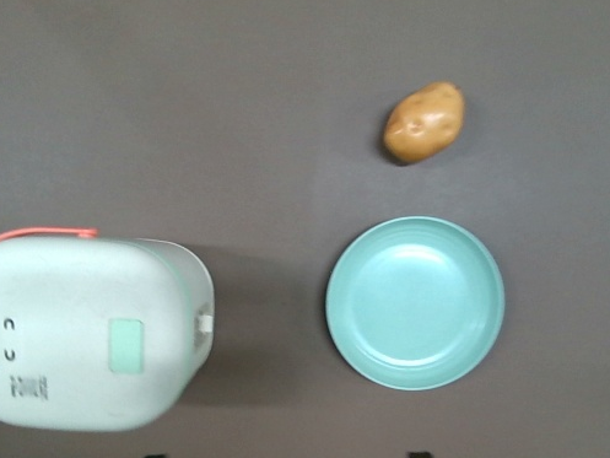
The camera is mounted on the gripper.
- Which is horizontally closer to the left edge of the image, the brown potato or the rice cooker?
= the rice cooker
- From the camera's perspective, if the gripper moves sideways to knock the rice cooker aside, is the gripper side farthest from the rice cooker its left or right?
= right
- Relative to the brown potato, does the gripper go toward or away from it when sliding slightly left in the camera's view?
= away from
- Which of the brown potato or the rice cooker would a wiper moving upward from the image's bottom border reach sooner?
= the rice cooker
